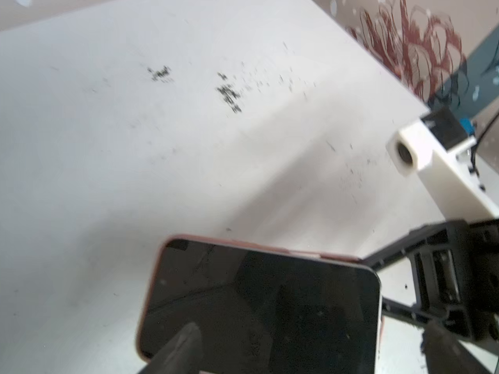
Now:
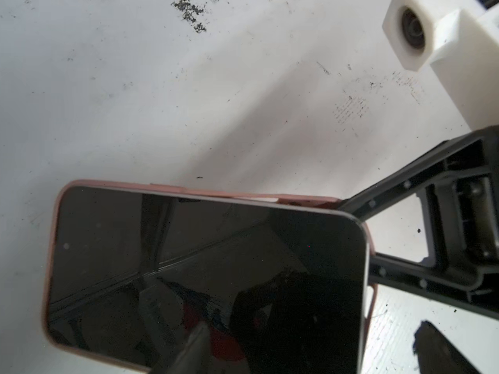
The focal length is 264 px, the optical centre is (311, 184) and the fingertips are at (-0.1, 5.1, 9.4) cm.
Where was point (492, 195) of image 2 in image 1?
[452, 261]
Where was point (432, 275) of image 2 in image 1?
[419, 310]
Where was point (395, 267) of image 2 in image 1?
[396, 305]
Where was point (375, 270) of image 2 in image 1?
[384, 306]
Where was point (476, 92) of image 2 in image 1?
[443, 194]
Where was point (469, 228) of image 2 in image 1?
[441, 281]
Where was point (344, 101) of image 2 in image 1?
[346, 174]
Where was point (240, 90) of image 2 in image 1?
[266, 160]
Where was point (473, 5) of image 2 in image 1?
[439, 148]
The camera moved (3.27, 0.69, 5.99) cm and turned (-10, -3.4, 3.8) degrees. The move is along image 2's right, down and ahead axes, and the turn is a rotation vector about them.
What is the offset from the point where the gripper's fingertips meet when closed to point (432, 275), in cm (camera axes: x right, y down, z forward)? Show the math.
In image 1: (419, 310)
Lens distortion: small, but non-square pixels can throw off triangulation
Estimated depth ≈ 9.9 cm
Right of the camera ≈ 4.6 cm
Down from the camera ≈ 3.2 cm
From the fingertips = (right, down, depth) - fingertips = (4.6, 3.2, 9.9) - (-0.1, 5.1, 9.4) = (4.7, -1.9, 0.5) cm
Is that point where the fingertips would close? maybe
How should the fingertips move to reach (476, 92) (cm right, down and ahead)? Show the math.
In image 1: (443, 194)
Lens distortion: small, but non-square pixels can throw off triangulation
Estimated depth ≈ 12.3 cm
Right of the camera ≈ 7.7 cm
Down from the camera ≈ -4.0 cm
From the fingertips = (right, down, depth) - fingertips = (7.7, -4.0, 12.3) - (-0.1, 5.1, 9.4) = (7.8, -9.1, 2.9) cm
Is that point where the fingertips would close? no
